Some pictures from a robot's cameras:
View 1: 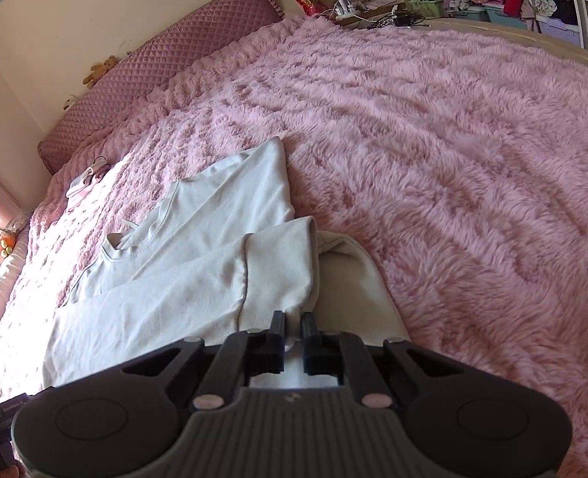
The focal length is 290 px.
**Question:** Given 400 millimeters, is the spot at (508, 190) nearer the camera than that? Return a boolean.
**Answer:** True

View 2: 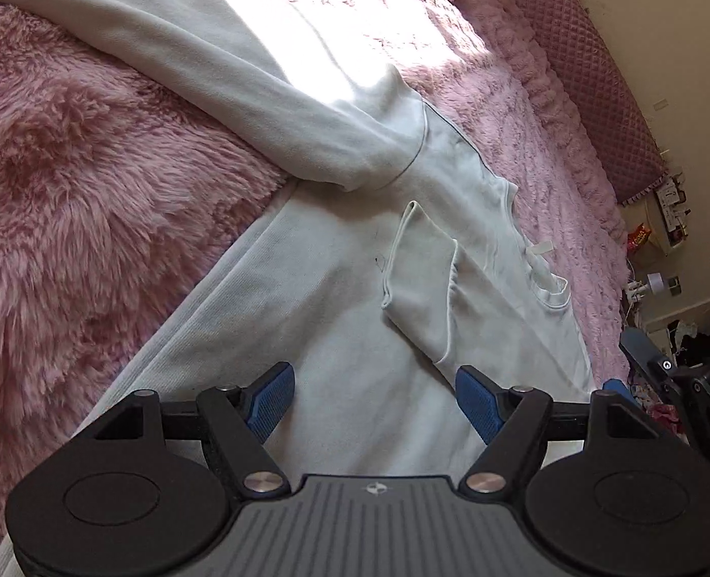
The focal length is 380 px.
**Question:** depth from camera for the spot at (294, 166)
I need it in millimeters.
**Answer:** 182

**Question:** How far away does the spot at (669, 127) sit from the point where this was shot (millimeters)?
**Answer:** 1490

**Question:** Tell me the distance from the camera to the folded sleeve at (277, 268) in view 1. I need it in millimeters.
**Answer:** 190

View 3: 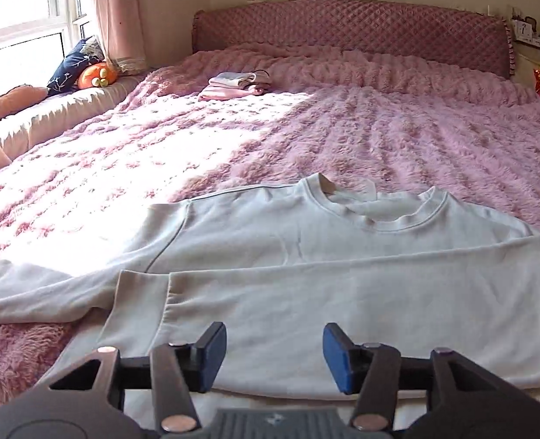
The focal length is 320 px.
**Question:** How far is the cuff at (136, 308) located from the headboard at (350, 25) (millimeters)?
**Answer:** 1943

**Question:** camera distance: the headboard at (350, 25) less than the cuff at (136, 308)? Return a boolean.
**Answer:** False

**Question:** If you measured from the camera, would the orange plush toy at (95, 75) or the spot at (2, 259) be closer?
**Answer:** spot at (2, 259)

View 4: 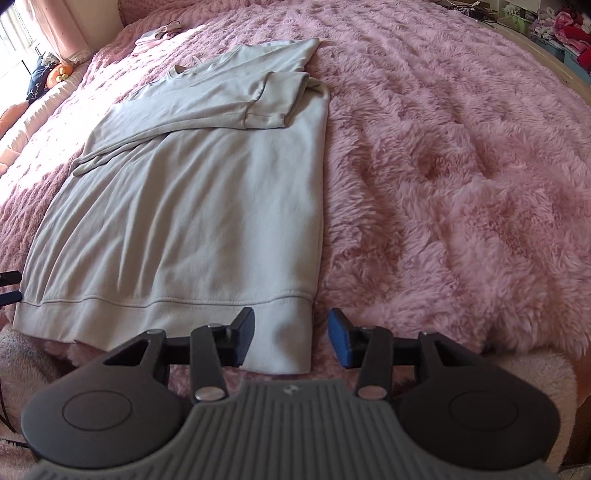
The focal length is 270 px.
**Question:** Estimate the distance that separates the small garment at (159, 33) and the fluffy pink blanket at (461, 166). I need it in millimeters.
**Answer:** 1628

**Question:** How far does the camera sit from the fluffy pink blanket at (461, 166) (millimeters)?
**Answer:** 202

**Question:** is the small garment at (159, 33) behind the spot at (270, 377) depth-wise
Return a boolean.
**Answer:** True

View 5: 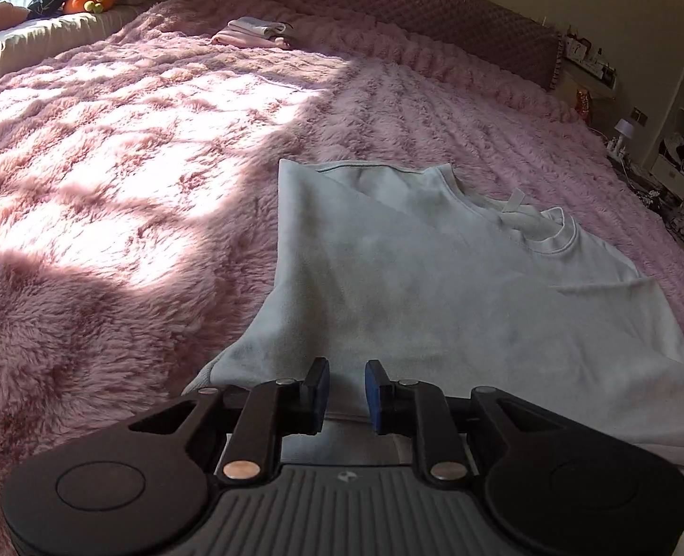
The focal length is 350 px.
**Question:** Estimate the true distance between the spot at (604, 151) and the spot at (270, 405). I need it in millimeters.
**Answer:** 1558

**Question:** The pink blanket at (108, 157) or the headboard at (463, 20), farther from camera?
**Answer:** headboard

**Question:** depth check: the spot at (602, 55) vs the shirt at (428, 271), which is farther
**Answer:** spot at (602, 55)

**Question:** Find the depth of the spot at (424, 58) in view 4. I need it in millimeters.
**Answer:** 324

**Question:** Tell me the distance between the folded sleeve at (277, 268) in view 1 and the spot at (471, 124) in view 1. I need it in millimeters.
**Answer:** 236

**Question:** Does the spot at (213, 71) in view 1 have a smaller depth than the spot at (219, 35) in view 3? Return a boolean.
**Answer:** True

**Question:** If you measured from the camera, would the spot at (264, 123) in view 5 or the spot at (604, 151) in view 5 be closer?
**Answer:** spot at (264, 123) in view 5

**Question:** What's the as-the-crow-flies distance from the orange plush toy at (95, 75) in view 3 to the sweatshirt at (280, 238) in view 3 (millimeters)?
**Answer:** 1510

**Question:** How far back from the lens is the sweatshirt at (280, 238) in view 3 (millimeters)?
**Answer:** 351

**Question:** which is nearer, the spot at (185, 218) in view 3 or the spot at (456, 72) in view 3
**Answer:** spot at (185, 218) in view 3

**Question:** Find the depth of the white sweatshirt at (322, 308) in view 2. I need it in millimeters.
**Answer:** 176

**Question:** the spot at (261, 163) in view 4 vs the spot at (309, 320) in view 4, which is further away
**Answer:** spot at (261, 163) in view 4

